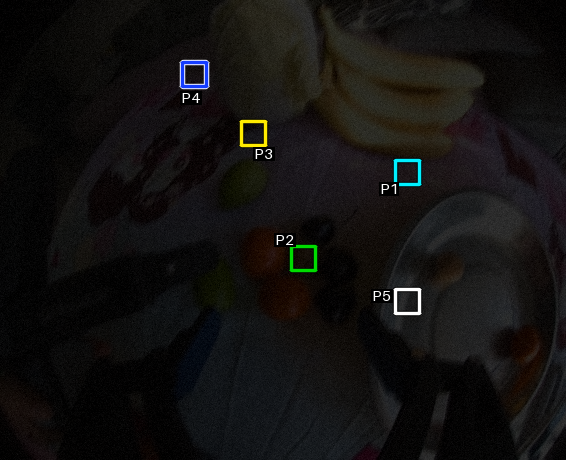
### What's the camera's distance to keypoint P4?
0.370m

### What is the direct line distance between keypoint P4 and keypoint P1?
0.535m

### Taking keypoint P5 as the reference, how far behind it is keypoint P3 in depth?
0.088m

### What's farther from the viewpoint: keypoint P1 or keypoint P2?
keypoint P1

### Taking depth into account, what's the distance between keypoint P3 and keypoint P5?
0.244m

